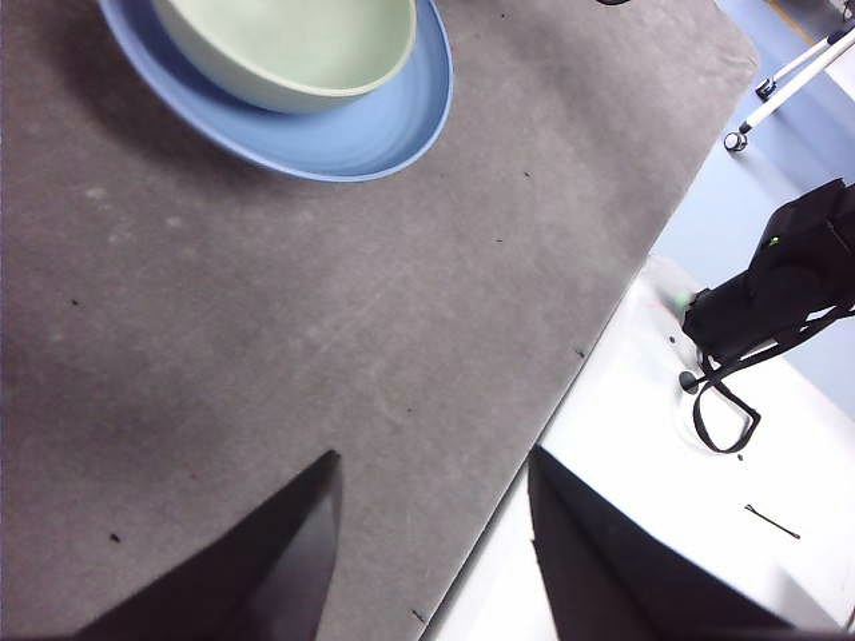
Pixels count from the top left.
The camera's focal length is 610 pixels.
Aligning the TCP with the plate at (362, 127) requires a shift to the left.
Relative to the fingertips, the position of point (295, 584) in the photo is lower.
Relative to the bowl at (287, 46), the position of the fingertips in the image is lower.
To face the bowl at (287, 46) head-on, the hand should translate 10.0 centimetres left and 10.1 centimetres up.
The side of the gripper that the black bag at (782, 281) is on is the right.
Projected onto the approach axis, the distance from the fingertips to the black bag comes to 30.1 centimetres.
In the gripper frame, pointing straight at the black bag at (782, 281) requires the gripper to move down.
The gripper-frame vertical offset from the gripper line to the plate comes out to 5.1 centimetres up.
